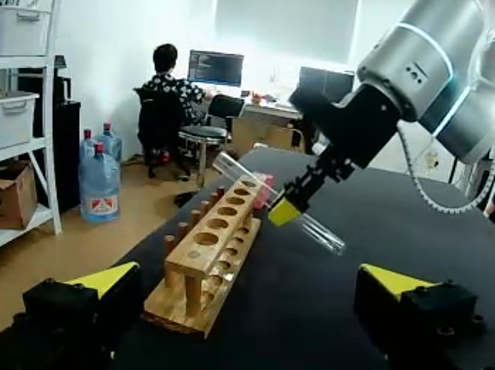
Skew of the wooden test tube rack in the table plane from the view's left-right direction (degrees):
75°
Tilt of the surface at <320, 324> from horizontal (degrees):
0°
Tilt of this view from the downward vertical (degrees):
69°
